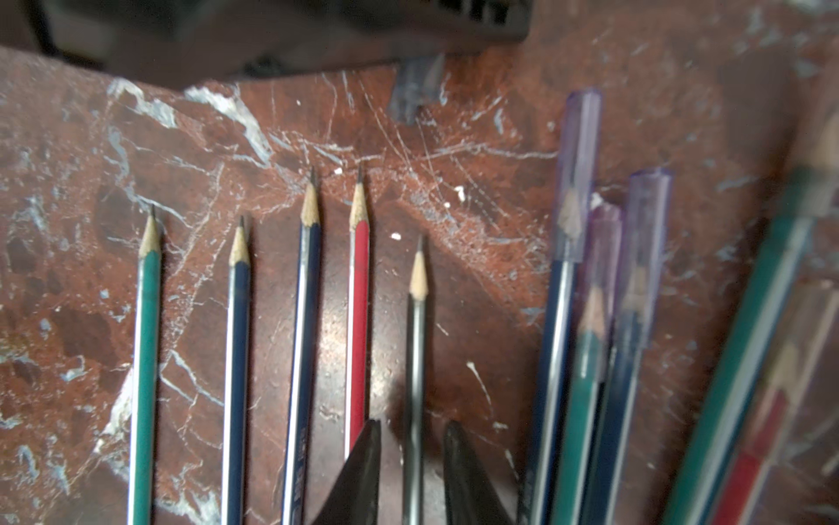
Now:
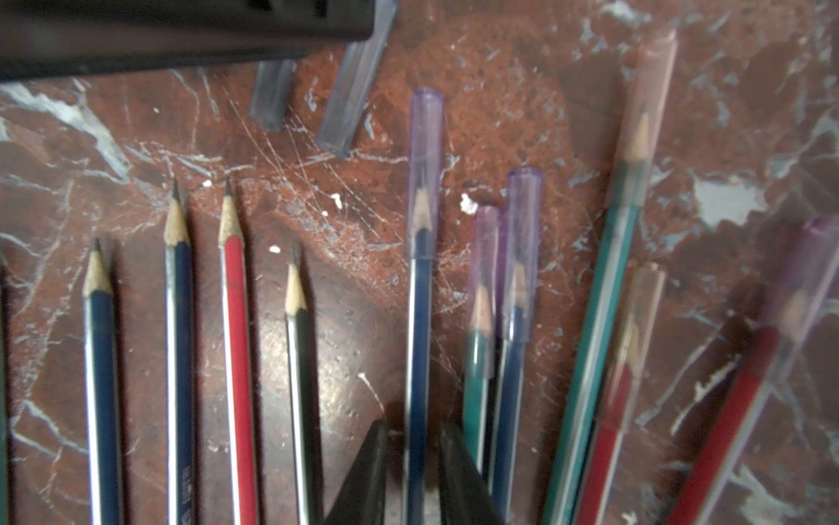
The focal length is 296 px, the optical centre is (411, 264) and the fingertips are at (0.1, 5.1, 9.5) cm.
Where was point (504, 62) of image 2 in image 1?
[652, 56]
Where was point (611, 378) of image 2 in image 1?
[759, 403]
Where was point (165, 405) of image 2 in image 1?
[289, 370]
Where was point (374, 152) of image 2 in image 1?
[502, 147]
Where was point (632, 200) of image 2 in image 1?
[815, 210]
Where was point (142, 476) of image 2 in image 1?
[261, 430]
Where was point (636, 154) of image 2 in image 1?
[823, 159]
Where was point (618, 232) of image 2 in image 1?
[792, 245]
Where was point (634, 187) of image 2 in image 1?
[818, 195]
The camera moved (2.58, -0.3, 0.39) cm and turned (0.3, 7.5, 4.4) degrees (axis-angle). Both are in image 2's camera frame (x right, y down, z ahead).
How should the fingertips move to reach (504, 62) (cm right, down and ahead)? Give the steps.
Match in image 1: (652, 56)
Lens distortion: small
Without the rotation = (652, 56) rotated by (-0.3, -7.5, -4.4) degrees = (578, 61)
Shift in x = 578 − 504 = 74 px
Pixels from centre = 578 − 411 = 167 px
Depth = (focal length × move right − pixels from centre × move ahead) ÷ shift = (296 × 2.58 − 167 × 0.39) ÷ 74 = (763.68 − 65.13) ÷ 74 = 698.55 ÷ 74 = 9.4 cm
Right of the camera ≈ 3.0 cm
Down from the camera ≈ -6.0 cm
Offset = (right, down, depth) − fingertips = (3.0, -6.0, 9.4) − (0.1, 5.1, 9.5) = (2.9, -11.1, -0.1) cm
Would the fingertips close on that exact spot? no
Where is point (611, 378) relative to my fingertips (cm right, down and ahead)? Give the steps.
Match in image 1: (759, 403)
Lens distortion: small
Without the rotation = (759, 403) rotated by (-0.3, -7.5, -4.4) degrees = (687, 365)
Shift in x = 687 − 611 = 76 px
Pixels from centre = 687 − 411 = 276 px
Depth = (focal length × move right − pixels from centre × move ahead) ÷ shift = (296 × 2.58 − 276 × 0.39) ÷ 76 = (763.68 − 107.64) ÷ 76 = 656.04 ÷ 76 = 8.6 cm
Right of the camera ≈ 5.9 cm
Down from the camera ≈ 3.1 cm
Offset = (right, down, depth) − fingertips = (5.9, 3.1, 8.6) − (0.1, 5.1, 9.5) = (5.8, -2.0, -0.9) cm
Would the fingertips close on that exact spot? no
